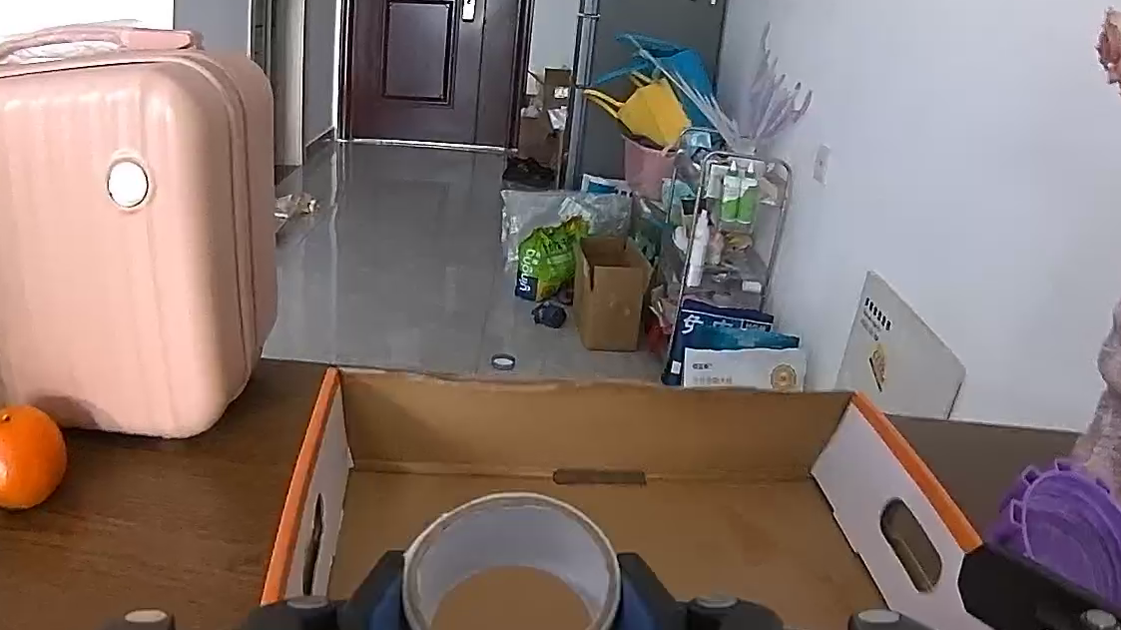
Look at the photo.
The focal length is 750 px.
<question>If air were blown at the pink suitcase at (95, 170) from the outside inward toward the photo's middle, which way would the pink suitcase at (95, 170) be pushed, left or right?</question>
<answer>right</answer>
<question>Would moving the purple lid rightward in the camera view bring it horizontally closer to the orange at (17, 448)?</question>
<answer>no</answer>
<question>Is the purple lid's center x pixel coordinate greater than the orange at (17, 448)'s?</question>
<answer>yes</answer>
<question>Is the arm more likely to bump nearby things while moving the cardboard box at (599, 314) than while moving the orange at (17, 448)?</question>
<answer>yes</answer>
